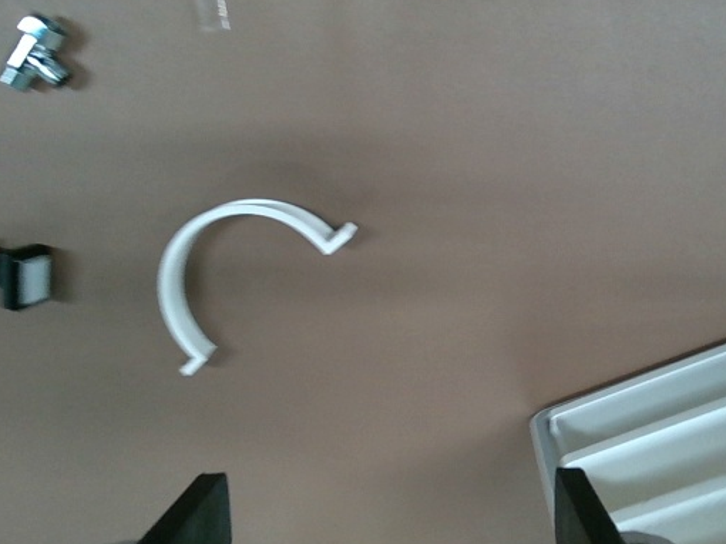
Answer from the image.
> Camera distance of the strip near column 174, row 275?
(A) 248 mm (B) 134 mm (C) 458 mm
(C)
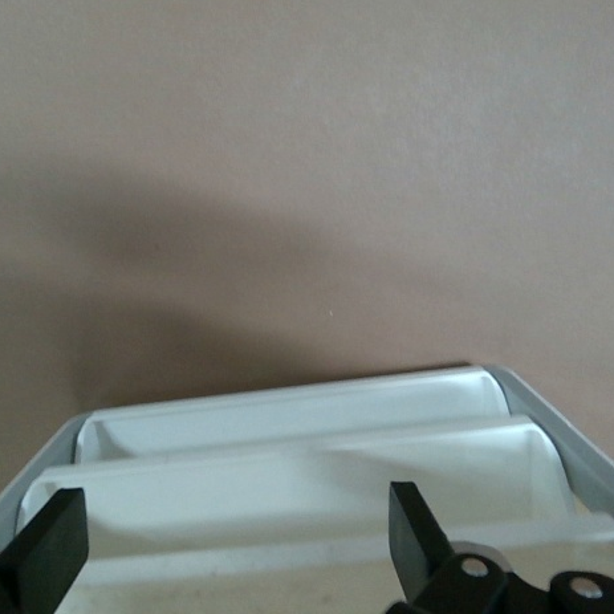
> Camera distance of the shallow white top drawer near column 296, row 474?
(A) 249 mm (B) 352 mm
(A)
